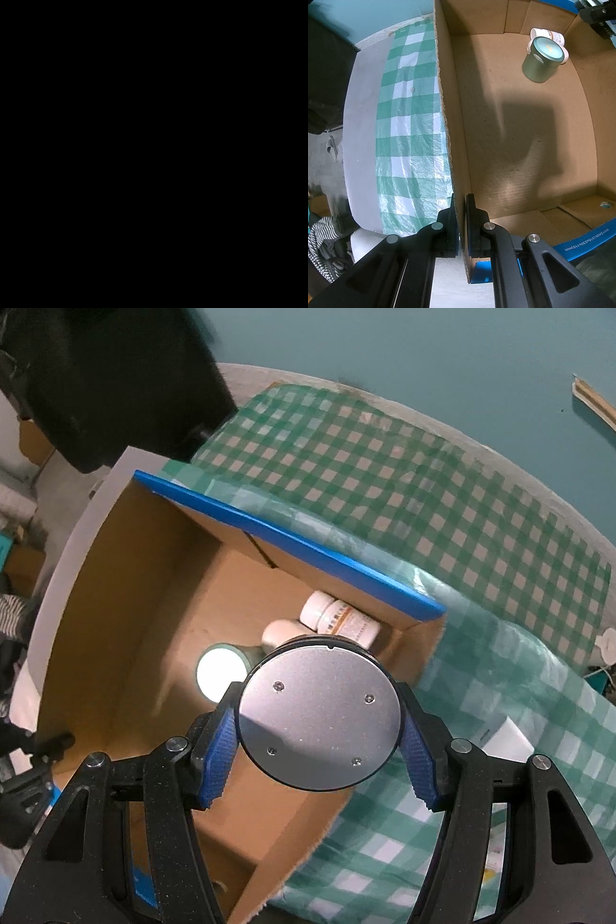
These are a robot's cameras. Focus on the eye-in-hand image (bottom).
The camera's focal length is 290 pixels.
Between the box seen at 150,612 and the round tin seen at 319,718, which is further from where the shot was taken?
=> The box
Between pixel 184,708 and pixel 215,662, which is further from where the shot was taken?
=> Pixel 184,708
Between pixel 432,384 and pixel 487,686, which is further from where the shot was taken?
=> Pixel 432,384
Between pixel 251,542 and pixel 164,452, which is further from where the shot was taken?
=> Pixel 164,452
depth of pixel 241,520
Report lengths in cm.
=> Roughly 14.9 centimetres
